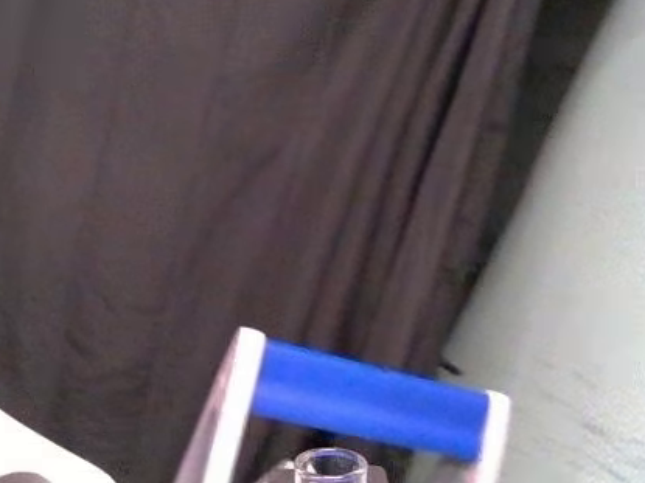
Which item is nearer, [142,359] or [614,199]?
[614,199]

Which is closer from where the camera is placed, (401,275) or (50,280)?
(401,275)

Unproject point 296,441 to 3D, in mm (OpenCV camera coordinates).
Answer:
(-47, 358, 1074)

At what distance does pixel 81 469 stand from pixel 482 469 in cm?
40.2

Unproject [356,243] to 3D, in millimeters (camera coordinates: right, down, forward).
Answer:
(60, 4, 1096)

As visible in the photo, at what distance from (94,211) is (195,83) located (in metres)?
0.322

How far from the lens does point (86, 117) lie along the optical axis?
3.894ft

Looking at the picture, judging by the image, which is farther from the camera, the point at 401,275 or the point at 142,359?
the point at 142,359

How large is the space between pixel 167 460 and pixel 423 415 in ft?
2.521

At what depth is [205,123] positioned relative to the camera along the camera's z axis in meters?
1.201

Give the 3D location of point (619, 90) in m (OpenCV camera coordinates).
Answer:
(0.547, -0.277, 1.168)

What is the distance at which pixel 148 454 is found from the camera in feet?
3.951

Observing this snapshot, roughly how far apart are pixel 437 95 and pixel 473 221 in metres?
0.218

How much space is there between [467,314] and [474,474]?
81.5 centimetres

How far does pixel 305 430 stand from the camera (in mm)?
1071

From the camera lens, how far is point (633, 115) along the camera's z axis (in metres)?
1.115

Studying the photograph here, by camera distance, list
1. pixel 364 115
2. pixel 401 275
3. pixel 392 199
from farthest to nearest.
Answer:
pixel 364 115 > pixel 392 199 > pixel 401 275

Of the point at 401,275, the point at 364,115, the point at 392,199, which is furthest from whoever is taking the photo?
the point at 364,115

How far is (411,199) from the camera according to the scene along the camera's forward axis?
102.7 centimetres

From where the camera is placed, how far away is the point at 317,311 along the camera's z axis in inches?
44.53

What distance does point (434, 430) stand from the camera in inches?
24.17

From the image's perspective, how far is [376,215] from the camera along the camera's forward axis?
3.585 ft

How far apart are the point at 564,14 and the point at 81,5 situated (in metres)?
0.945
